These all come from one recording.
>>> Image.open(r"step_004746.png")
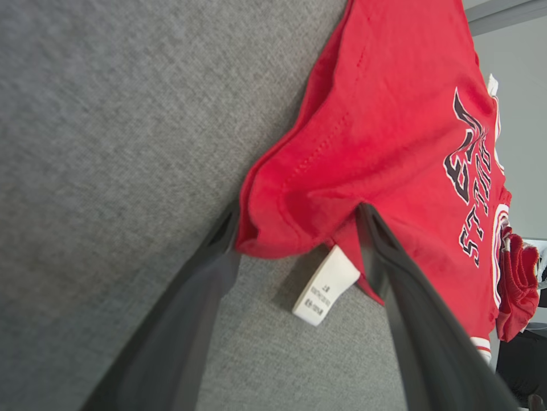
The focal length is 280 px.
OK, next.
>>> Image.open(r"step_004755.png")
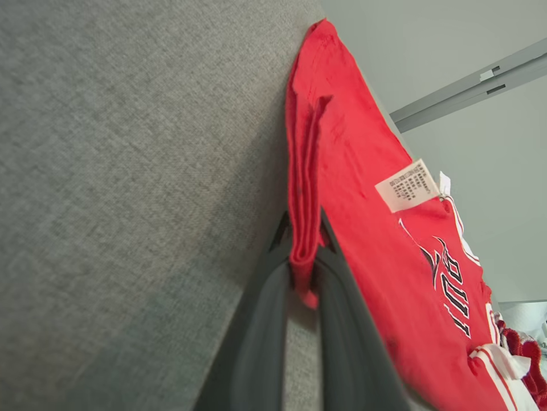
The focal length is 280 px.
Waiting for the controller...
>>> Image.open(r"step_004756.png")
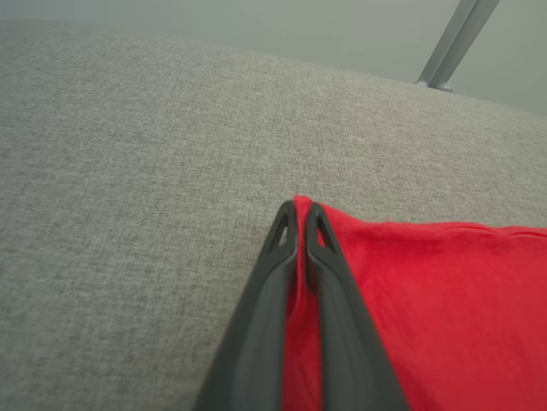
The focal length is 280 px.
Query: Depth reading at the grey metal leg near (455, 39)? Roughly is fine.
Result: 468 mm
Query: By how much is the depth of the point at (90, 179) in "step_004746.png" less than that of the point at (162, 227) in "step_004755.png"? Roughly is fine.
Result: 28 mm
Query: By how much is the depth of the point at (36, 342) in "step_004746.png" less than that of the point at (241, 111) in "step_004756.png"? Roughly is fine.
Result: 102 mm
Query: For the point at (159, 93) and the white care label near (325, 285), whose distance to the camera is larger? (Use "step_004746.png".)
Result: the white care label near (325, 285)
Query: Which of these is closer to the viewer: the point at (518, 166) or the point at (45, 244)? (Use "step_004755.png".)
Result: the point at (45, 244)
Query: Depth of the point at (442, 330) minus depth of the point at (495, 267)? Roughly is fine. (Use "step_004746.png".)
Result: -275 mm
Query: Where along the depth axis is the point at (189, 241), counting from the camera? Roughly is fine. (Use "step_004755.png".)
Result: 102 mm
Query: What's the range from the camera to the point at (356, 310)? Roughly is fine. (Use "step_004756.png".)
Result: 66 mm
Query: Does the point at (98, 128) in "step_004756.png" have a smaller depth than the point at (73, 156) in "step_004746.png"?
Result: no
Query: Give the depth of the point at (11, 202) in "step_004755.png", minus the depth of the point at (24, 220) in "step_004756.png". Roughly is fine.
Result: -36 mm
